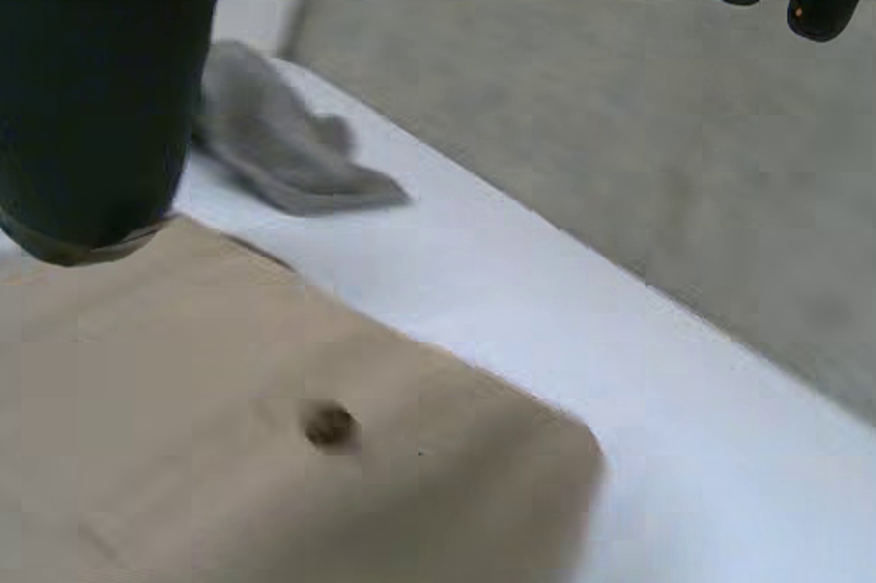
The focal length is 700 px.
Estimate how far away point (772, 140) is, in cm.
65.6
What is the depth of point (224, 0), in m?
0.85
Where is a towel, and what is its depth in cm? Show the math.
Position in the image: (289, 155)
Edges: (255, 192), (316, 115)
Size in the image = √((316 − 255)² + (192 − 115)²) = 98 px
Physical size ≈ 8.2 cm
Depth = focal length × physical size / size in the image = 700 × 8.2 / 98 = 58.6 cm
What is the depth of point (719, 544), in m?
0.38
